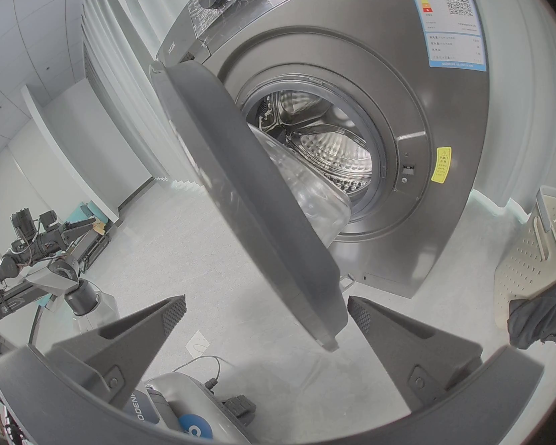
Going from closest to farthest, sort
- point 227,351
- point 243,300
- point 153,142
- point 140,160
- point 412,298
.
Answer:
point 412,298 → point 227,351 → point 243,300 → point 153,142 → point 140,160

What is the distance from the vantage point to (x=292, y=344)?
0.514 metres

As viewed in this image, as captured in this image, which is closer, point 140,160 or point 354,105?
point 354,105

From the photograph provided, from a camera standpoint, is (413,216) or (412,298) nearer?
(413,216)

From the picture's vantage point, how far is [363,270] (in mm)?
483

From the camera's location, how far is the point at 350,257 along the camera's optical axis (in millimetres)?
469

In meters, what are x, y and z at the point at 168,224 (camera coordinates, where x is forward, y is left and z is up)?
(1.427, 1.008, -0.027)

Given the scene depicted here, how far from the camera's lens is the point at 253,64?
21.0 centimetres

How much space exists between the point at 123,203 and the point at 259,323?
3116mm

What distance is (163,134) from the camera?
124.0cm

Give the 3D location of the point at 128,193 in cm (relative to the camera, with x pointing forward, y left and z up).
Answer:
(228.2, 250.9, 45.7)

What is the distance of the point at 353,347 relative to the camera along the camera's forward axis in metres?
0.447

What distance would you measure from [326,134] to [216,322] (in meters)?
0.847

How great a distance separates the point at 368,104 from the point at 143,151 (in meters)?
2.719

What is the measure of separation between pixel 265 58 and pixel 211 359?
0.878m

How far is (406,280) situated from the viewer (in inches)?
15.57

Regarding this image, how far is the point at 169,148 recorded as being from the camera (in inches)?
54.57
